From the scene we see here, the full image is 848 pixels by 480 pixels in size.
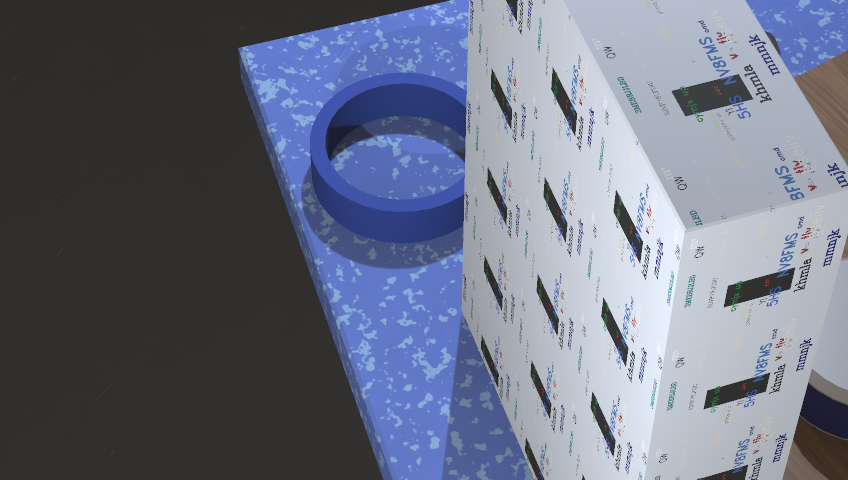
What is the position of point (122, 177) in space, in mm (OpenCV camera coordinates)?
(-331, -69, 2163)

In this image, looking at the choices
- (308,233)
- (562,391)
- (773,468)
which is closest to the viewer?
(773,468)

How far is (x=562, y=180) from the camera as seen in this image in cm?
70.7

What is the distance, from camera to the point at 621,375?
696mm

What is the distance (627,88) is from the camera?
629mm

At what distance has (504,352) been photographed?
865 mm

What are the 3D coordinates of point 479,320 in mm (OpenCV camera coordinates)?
(25, 37, 897)

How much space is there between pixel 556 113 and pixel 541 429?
0.188 m

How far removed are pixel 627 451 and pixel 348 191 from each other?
10.87 inches

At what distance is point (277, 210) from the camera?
2.134 m

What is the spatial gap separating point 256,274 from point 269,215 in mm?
81

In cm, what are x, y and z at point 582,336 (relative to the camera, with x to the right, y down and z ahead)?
(5.9, 3.6, 73.3)

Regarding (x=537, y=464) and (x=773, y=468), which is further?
(x=537, y=464)

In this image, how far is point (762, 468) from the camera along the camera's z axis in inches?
28.53

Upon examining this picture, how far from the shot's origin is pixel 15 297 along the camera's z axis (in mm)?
2060

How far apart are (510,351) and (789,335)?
0.213 m

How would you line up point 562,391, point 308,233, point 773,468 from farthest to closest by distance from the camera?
point 308,233 → point 562,391 → point 773,468

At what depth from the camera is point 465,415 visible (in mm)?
894

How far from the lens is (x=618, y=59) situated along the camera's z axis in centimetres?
63.7

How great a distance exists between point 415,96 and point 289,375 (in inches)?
40.61

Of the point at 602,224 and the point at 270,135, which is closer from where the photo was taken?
the point at 602,224

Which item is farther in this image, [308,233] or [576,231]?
[308,233]

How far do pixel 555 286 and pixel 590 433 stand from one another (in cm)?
5.8
